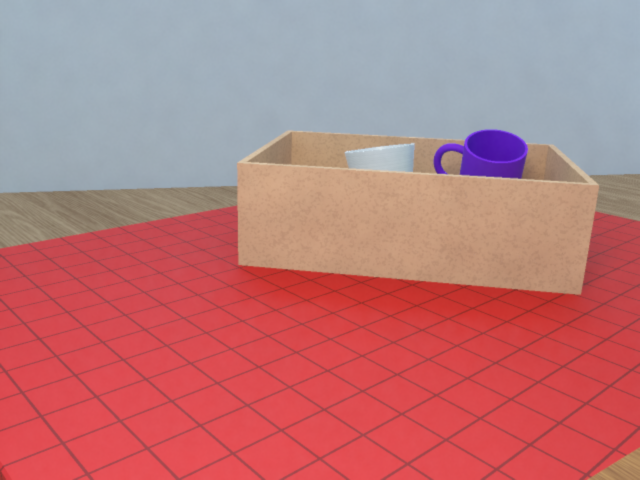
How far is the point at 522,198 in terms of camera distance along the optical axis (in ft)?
2.162

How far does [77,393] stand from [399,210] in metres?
0.372

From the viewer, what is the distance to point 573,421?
45.2cm

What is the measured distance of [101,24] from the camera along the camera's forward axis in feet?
10.901

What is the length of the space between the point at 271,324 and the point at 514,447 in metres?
0.249

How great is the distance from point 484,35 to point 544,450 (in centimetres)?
381.2

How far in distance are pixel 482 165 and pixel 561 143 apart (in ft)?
12.426

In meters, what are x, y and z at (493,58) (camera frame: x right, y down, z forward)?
(1.075, -1.124, 3.926)

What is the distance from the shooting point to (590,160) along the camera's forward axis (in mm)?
4328

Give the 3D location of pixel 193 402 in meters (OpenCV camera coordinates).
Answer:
(-0.092, 0.118, 0.461)

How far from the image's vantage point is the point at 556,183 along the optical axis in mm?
649

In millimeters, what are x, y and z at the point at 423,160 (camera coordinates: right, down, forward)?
(150, -115, 915)

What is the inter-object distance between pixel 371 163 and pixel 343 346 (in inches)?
10.39

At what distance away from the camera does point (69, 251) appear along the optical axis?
0.764 metres

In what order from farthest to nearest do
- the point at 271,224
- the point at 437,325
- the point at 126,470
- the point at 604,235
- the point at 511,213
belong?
the point at 604,235, the point at 271,224, the point at 511,213, the point at 437,325, the point at 126,470

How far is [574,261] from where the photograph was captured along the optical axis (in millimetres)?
670

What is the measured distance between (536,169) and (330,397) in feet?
1.831

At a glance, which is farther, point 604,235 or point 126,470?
point 604,235

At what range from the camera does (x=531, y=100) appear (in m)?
4.079

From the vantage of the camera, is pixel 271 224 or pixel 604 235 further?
pixel 604 235

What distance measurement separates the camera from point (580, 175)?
27.13 inches

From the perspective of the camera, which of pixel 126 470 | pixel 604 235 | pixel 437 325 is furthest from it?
pixel 604 235

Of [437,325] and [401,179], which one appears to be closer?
[437,325]
